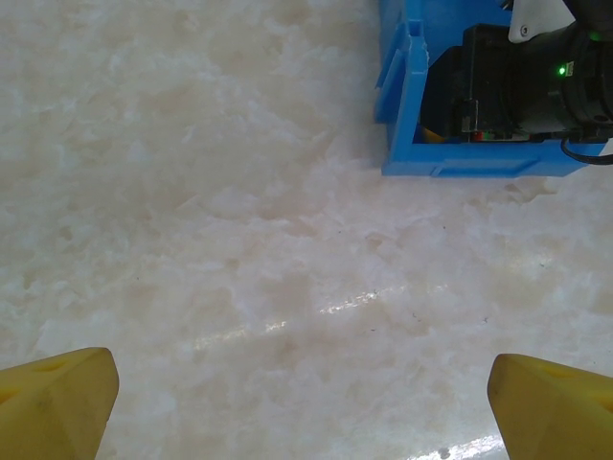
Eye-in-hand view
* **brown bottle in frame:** No.
